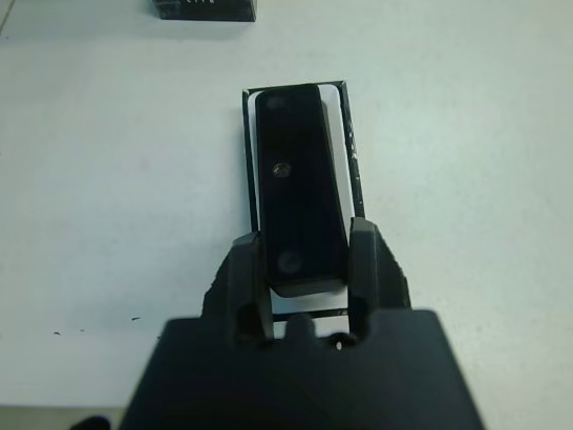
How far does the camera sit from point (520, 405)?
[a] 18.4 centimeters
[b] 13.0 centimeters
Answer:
[b] 13.0 centimeters
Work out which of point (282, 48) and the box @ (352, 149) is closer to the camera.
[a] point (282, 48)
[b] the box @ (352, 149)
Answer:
[b] the box @ (352, 149)
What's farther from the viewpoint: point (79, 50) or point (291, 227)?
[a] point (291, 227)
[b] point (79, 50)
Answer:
[b] point (79, 50)
